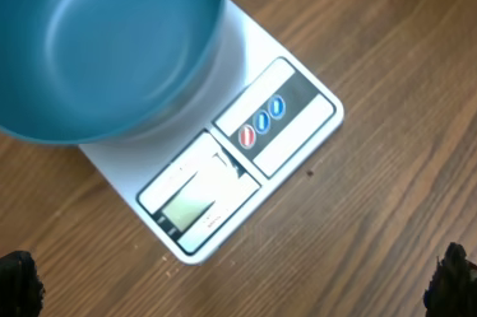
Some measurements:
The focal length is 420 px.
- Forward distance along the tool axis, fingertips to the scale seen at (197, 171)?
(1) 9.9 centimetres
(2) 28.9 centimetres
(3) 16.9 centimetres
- 3
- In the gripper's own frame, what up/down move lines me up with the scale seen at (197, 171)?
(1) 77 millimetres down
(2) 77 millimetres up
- 1
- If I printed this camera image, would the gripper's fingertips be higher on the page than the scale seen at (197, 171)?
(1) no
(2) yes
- 1
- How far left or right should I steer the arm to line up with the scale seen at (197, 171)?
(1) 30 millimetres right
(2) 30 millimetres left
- 2
